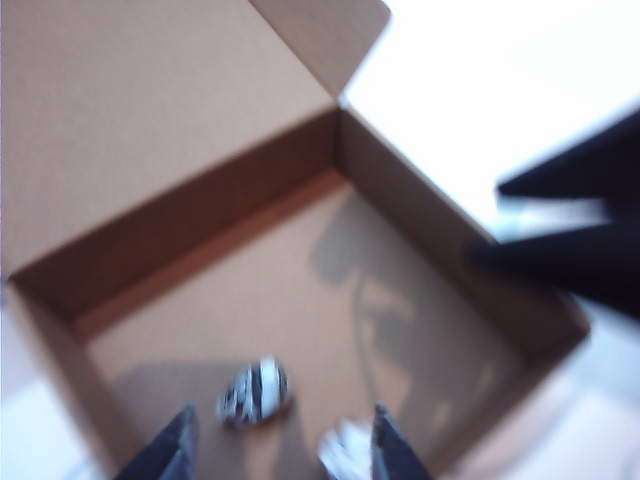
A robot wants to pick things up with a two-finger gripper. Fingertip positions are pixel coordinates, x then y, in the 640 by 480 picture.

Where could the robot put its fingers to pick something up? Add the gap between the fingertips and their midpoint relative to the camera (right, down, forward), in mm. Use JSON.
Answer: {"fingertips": [[239, 356], [271, 440]], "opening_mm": 48, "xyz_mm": [-40, 84, 246]}

